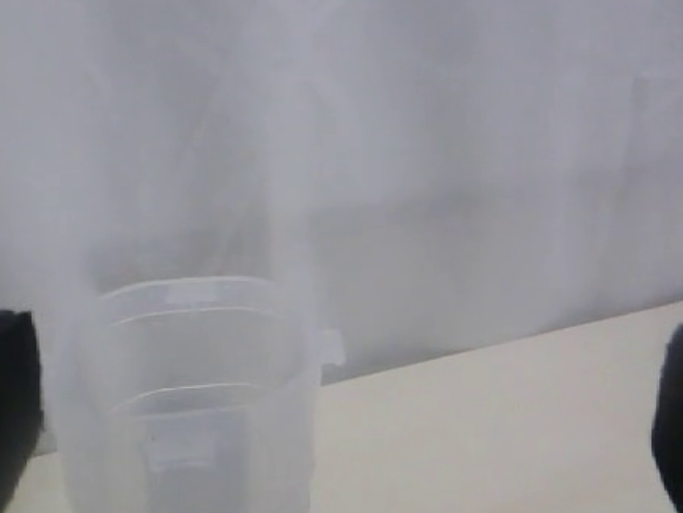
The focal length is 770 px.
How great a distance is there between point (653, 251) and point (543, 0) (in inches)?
8.92

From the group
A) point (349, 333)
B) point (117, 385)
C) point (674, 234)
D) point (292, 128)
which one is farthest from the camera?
point (674, 234)

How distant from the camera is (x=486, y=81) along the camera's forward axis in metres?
0.477

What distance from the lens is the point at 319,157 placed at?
0.450 metres

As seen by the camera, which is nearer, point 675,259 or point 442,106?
point 442,106

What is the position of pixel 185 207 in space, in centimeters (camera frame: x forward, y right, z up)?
(42.7, -8.6, 2.7)

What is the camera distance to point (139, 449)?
197mm

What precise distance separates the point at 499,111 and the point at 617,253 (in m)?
0.165

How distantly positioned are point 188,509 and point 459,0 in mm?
342

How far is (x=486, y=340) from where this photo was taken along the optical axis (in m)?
0.553

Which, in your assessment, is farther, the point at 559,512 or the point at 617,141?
the point at 617,141

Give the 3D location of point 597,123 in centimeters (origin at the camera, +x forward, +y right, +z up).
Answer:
(52.6, 17.5, 9.1)

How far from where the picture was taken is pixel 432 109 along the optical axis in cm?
46.9

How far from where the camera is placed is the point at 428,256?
0.508m

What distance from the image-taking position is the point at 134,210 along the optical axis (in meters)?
0.415

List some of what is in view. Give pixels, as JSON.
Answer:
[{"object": "beaker", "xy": [196, 444]}]

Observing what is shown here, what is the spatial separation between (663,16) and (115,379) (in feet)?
1.443

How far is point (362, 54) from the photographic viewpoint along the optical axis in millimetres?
437
